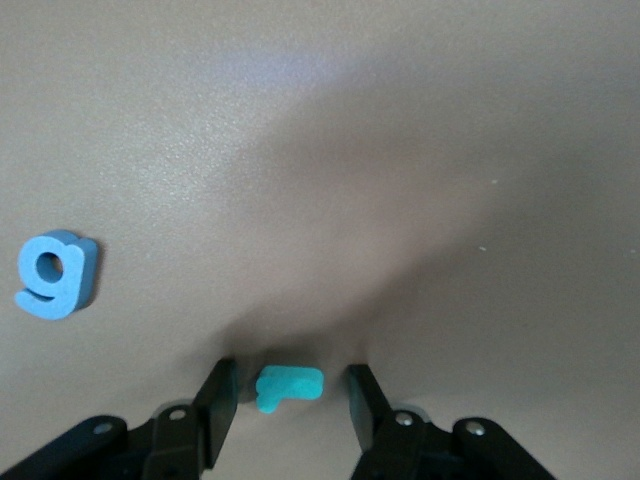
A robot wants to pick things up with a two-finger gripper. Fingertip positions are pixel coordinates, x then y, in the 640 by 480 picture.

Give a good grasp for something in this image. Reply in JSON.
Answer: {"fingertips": [[202, 355], [376, 407]]}

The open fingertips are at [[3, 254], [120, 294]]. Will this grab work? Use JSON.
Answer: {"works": true}

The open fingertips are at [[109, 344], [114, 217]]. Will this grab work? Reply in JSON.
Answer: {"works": false, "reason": "slips"}

